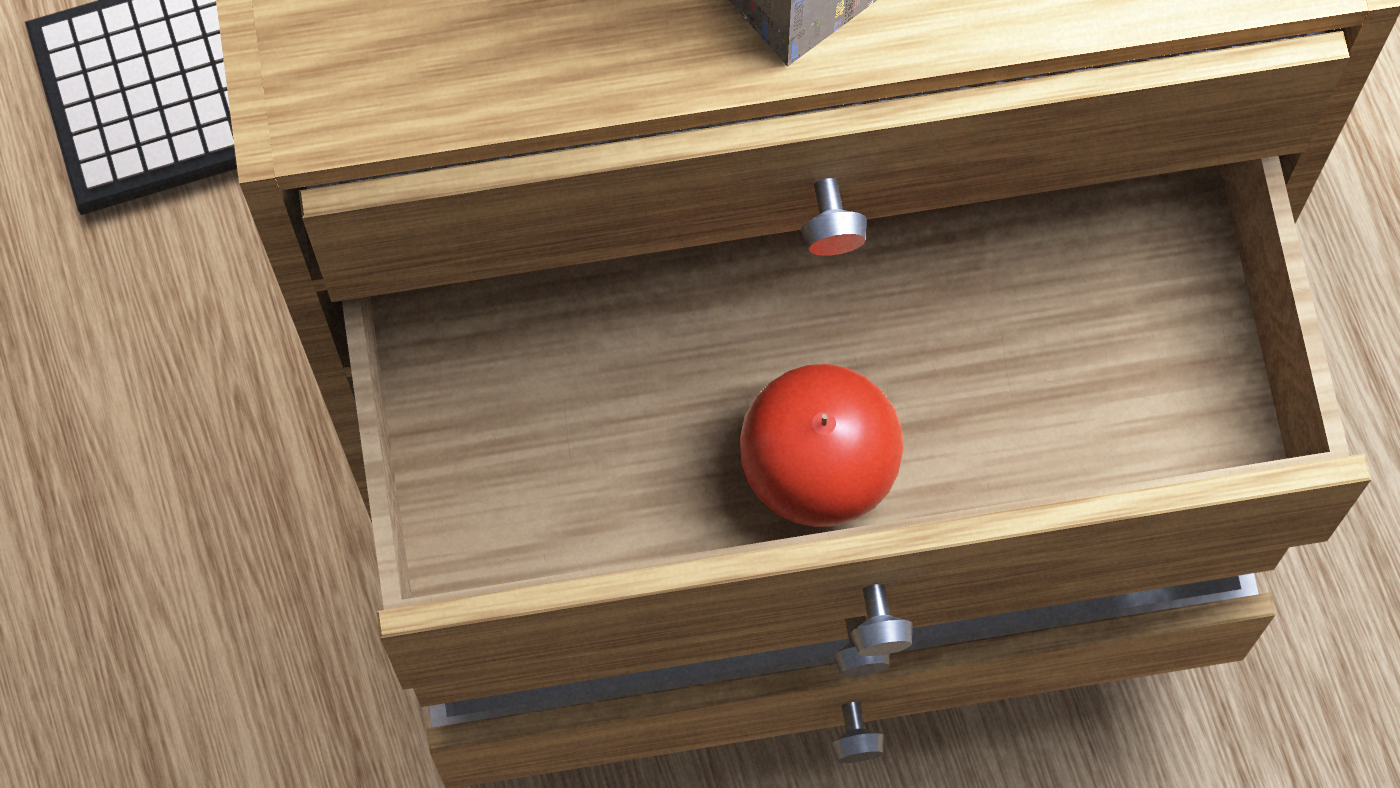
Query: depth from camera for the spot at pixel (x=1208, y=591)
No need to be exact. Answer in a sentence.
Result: The z-distance from the camera to the spot at pixel (x=1208, y=591) is 5 feet.
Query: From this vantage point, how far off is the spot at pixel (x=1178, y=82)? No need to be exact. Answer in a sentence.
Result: The depth of the spot at pixel (x=1178, y=82) is 4 feet.
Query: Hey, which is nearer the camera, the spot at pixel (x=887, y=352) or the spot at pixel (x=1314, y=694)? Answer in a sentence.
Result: Of the spot at pixel (x=1314, y=694) and the spot at pixel (x=887, y=352), the one nearer the lens is the spot at pixel (x=887, y=352).
